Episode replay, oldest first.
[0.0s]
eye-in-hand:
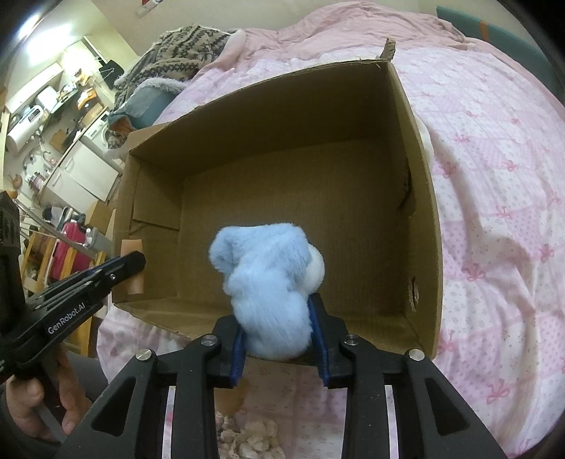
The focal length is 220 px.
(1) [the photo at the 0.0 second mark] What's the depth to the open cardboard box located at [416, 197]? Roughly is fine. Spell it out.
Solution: One hundred eight millimetres.
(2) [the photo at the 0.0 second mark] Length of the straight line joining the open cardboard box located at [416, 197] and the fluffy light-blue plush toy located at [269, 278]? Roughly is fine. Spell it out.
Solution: Ninety-six millimetres.
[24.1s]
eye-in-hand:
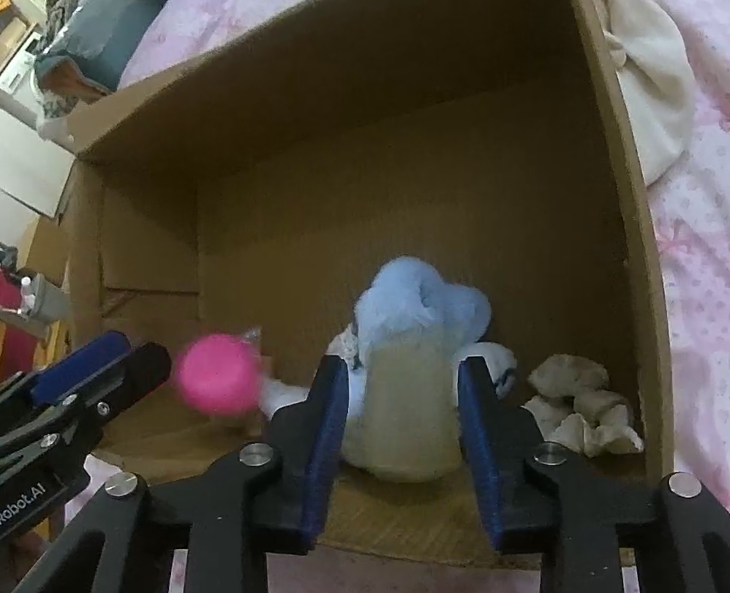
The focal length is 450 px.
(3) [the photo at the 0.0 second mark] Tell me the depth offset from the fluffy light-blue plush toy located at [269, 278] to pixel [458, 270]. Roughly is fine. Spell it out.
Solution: Seventy-four millimetres.
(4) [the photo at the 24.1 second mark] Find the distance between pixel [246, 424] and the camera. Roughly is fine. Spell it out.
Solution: Two hundred seventy millimetres.
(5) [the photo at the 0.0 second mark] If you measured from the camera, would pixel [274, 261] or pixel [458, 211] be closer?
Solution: Pixel [274, 261].
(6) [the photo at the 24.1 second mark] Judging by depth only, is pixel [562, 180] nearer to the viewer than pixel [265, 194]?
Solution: Yes.
